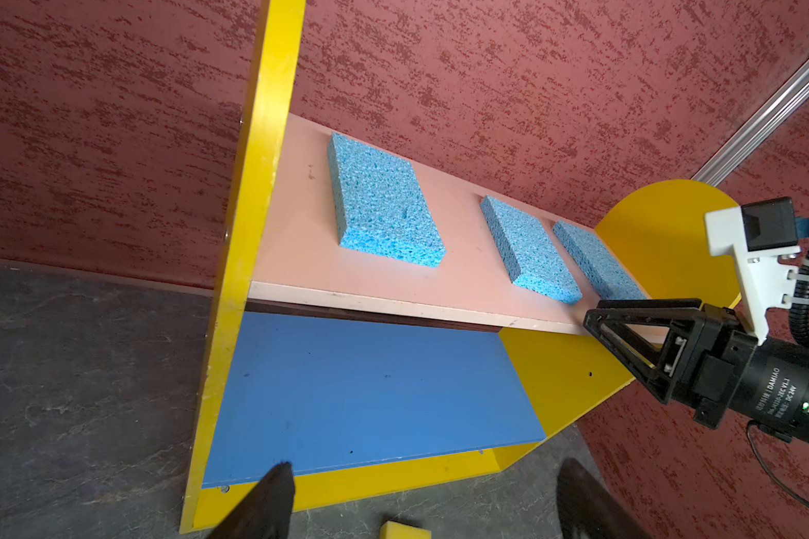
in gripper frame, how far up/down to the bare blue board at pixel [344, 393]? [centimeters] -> down 24.2
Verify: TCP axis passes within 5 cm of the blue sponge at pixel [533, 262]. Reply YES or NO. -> NO
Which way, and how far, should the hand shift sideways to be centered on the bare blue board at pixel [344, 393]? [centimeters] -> left 10.5
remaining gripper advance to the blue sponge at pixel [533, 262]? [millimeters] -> 232
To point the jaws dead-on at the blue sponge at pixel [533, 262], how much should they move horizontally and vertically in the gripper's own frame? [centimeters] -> right 10.1, down 4.4
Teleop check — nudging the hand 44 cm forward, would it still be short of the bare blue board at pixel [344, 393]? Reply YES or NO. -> NO
